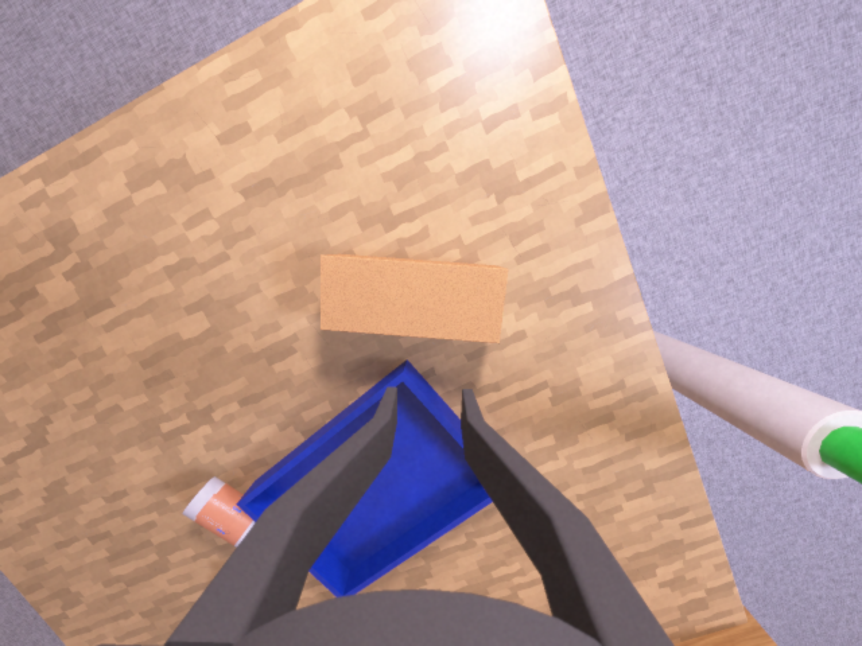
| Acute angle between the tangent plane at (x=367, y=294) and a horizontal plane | 0 deg |
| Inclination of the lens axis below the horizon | 77 deg |
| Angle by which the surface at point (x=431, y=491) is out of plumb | 90 deg |
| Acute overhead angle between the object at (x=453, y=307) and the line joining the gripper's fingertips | 3 deg |
